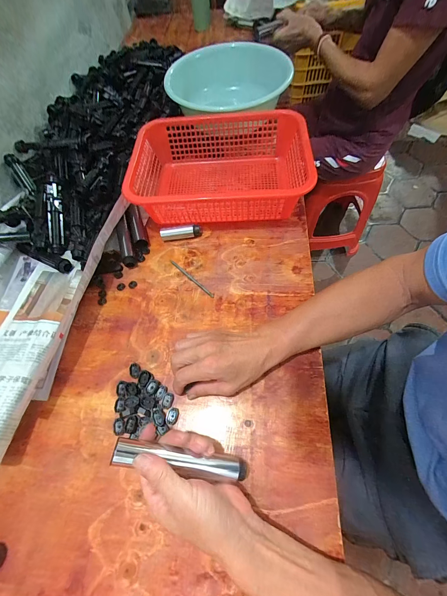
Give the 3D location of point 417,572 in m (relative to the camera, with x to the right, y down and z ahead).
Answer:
(0.246, 0.348, 0.324)

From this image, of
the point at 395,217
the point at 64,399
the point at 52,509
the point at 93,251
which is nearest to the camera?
the point at 52,509

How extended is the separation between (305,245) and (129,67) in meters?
0.695

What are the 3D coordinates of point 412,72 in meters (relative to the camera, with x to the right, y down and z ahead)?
(0.432, -0.515, 0.582)

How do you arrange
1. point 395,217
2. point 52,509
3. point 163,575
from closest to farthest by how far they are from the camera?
point 163,575
point 52,509
point 395,217

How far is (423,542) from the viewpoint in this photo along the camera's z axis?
1.078 ft

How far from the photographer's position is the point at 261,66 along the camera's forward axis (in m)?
0.558

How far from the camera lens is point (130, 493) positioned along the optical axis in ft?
1.052

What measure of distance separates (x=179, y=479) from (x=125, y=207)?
44.1cm

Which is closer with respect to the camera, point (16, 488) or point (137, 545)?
point (137, 545)

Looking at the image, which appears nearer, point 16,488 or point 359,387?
point 16,488

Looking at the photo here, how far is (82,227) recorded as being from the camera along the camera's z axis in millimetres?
486

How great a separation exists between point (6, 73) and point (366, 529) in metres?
1.024

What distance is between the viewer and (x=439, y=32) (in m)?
0.512

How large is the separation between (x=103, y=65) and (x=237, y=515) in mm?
1065

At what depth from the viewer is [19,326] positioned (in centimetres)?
39.5

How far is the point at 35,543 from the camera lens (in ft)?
0.998

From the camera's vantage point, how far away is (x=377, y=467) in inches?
15.22

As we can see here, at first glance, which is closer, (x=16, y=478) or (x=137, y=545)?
(x=137, y=545)

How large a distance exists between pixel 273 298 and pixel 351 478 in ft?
1.032

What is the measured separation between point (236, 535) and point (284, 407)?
0.149m

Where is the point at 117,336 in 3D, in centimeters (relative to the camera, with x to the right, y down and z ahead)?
(-17.3, 6.3, 41.8)

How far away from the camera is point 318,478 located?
0.312 meters
